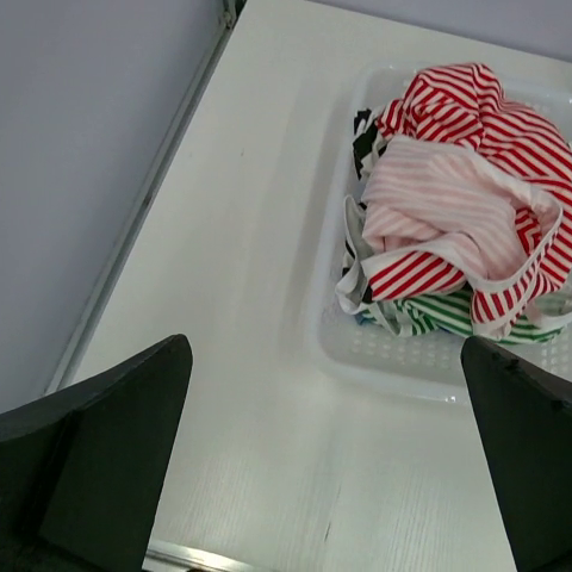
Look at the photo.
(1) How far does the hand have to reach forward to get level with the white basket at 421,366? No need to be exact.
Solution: Around 17 centimeters to go.
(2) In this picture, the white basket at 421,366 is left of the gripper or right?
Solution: I'd say right.
